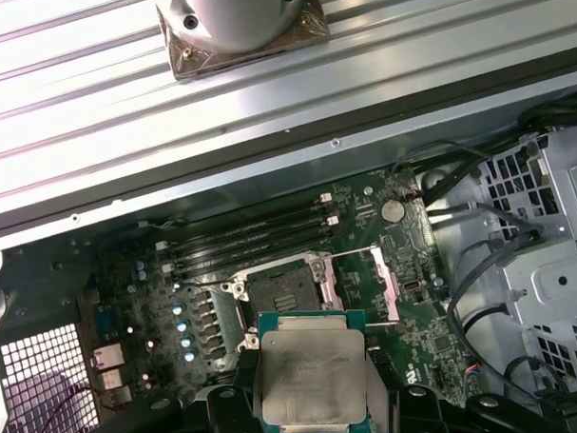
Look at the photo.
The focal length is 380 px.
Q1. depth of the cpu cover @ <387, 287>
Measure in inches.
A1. 12.9 inches

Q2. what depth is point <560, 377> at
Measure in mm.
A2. 309 millimeters

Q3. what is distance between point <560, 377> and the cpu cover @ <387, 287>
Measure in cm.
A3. 16.0 centimeters

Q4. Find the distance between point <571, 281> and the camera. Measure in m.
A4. 0.247 meters

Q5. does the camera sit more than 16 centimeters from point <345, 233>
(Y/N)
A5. Y

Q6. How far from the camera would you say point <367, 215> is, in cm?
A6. 33.6 centimeters

